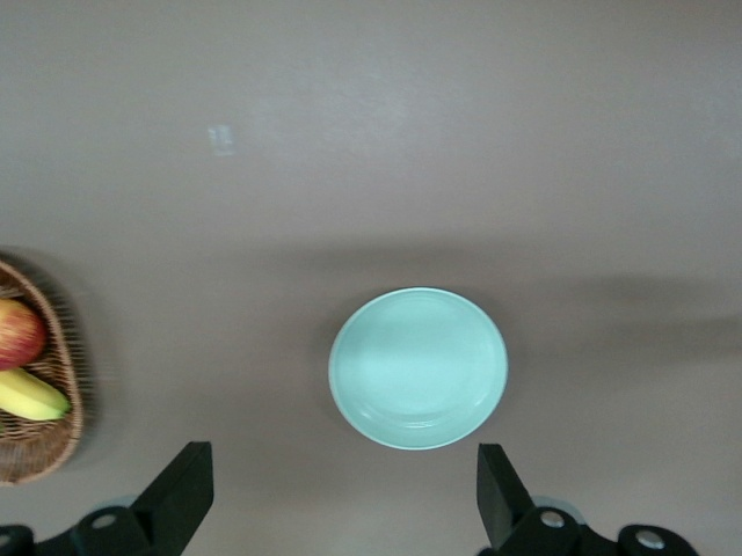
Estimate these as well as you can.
How far away is the red apple at column 17, row 333 from the hand's fingertips (millimeters)? Answer: About 449 mm
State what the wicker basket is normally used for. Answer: Holding or carrying things.
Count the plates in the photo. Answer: One plate.
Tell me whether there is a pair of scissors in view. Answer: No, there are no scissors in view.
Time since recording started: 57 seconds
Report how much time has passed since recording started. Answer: 57 seconds.
